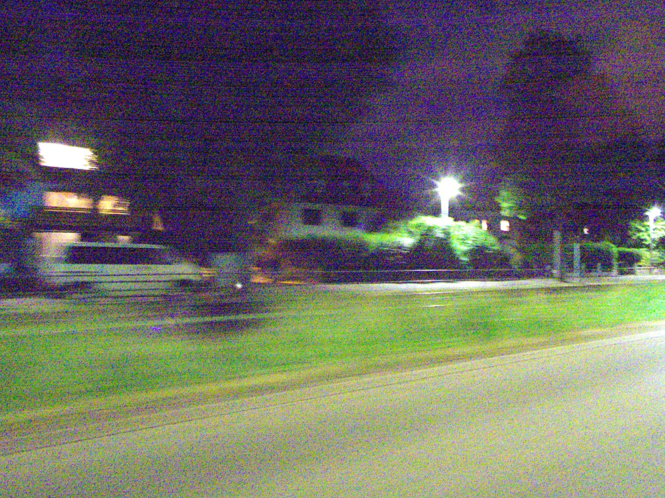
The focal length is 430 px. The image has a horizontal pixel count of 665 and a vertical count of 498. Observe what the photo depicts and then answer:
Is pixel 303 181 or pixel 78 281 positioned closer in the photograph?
pixel 78 281

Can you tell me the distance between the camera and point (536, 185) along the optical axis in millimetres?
23081

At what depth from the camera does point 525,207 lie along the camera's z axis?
77.4ft

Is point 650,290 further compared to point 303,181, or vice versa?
point 303,181

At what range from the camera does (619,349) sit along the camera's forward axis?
6783 mm

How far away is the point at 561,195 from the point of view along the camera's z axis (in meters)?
27.0

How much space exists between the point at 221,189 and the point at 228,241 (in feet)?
8.68

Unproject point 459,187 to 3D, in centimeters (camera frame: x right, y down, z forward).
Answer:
(1448, -684, 4961)

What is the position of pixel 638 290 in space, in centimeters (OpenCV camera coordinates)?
(745, 97, 1074)

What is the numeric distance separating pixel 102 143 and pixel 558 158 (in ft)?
93.1

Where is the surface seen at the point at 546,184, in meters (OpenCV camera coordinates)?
(13.21, -3.85, 27.00)

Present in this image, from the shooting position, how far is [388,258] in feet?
87.0

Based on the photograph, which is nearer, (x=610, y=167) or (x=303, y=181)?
(x=303, y=181)

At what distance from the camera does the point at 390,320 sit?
6328mm

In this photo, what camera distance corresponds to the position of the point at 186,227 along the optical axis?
67.5 ft

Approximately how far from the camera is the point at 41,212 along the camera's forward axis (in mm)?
24147

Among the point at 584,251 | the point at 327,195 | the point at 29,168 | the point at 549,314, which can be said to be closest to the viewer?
the point at 549,314

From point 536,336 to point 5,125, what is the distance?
24.0 m

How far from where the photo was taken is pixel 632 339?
24.9 ft

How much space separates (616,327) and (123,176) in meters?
18.9

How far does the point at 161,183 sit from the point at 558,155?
73.7ft

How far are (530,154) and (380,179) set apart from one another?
17.9 meters

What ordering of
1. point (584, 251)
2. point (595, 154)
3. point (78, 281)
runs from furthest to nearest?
point (584, 251), point (595, 154), point (78, 281)
